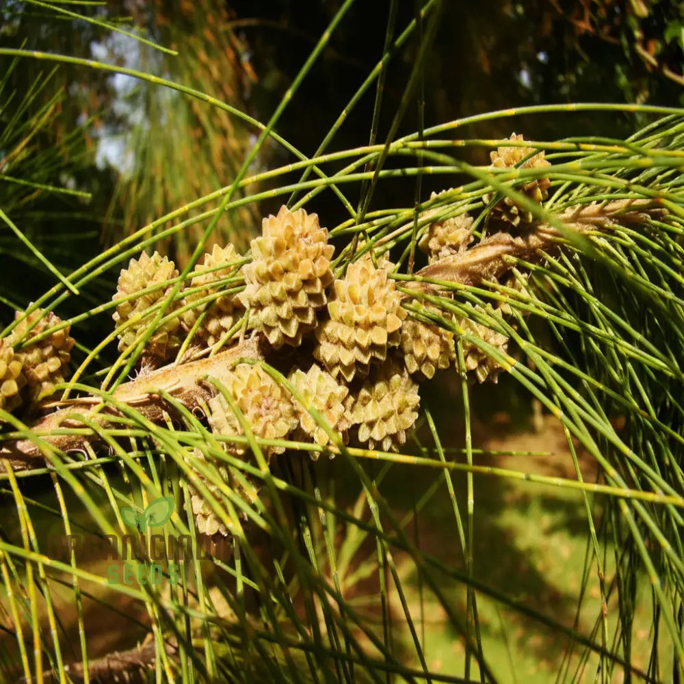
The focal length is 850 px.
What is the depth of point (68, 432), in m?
0.111
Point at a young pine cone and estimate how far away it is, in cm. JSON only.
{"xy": [287, 275], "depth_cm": 10.5}
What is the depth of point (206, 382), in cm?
11.3
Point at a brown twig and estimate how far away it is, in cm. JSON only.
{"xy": [532, 243], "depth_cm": 12.3}
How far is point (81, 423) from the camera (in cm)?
11.4
